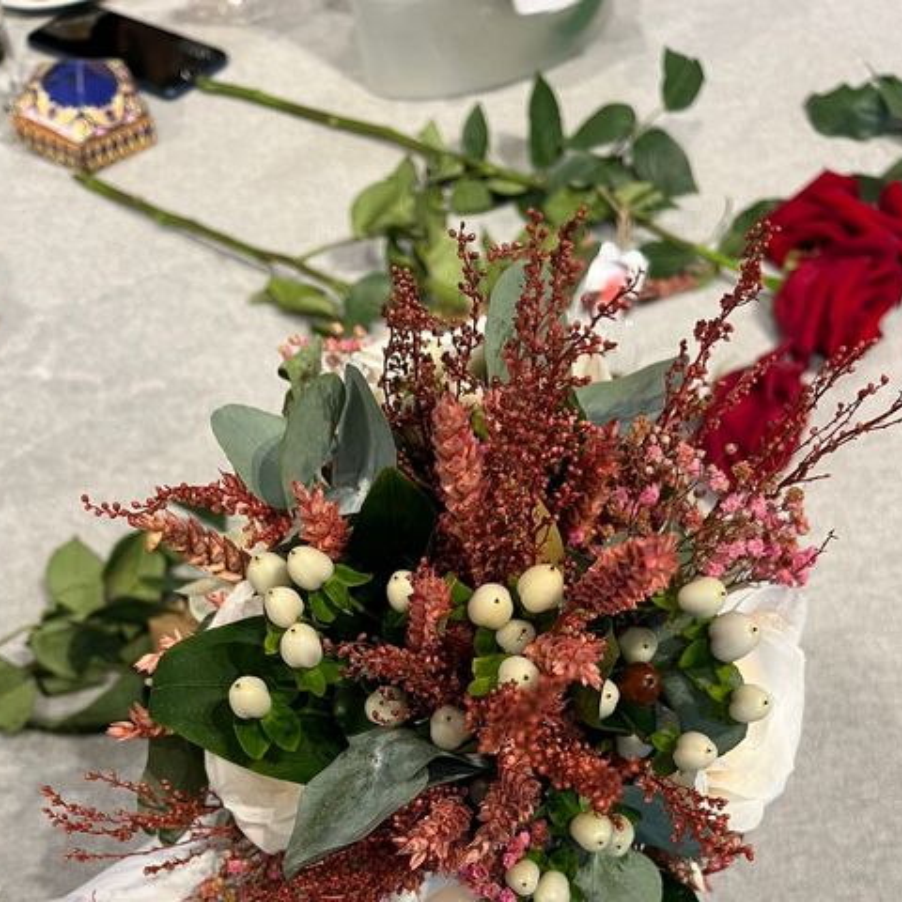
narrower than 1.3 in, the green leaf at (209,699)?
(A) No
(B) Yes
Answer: A
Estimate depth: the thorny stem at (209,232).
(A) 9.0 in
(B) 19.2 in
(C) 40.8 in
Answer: C
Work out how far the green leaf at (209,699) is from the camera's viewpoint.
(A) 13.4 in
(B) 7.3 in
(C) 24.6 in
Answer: C
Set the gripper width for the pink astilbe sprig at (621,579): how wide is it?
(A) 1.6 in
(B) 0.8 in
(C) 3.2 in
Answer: B
